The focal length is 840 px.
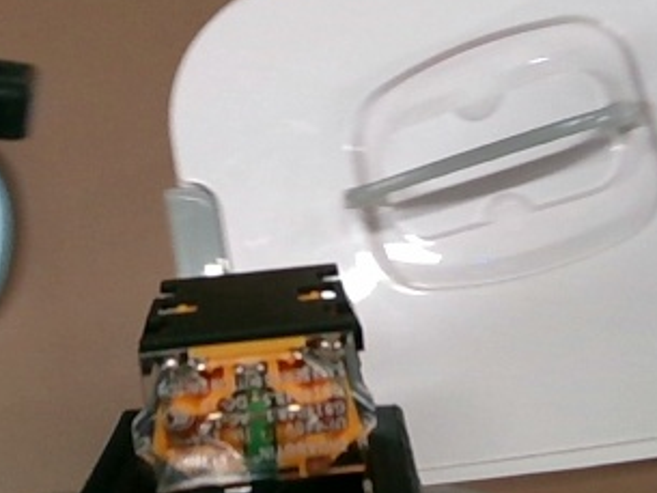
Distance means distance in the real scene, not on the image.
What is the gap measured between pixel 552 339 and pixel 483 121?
0.088 meters

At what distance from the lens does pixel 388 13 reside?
35.5cm

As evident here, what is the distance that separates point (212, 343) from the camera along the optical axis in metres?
0.134

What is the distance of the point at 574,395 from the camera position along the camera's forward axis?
0.314m

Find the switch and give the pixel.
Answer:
(250,390)

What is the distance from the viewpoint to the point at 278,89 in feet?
1.252

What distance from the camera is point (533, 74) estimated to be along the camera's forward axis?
322 mm

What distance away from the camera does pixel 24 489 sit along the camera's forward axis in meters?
0.678

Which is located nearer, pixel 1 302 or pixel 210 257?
pixel 210 257

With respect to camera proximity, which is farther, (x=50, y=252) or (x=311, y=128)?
(x=50, y=252)

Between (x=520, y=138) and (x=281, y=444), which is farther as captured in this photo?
(x=520, y=138)

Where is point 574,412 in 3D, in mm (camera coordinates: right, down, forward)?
(89, 60, 314)

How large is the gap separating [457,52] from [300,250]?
4.34 inches

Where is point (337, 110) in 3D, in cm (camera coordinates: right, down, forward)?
(0.4, -6.1, 36.7)

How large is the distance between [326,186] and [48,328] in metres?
0.387

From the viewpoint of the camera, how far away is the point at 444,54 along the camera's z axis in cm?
34.2

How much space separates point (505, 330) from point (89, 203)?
1.380 ft

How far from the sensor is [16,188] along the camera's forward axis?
0.700m
